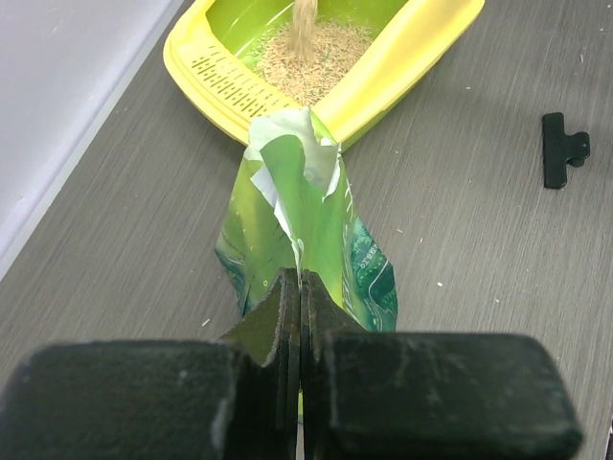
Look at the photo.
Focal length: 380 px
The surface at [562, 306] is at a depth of 39.7 cm.
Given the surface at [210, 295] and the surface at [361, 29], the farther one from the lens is the surface at [361, 29].
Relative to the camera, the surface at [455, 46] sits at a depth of 51.7 cm.
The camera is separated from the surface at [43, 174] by 52.9 cm.
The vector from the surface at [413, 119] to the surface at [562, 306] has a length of 27.8 cm.
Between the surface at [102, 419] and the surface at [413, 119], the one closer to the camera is the surface at [102, 419].
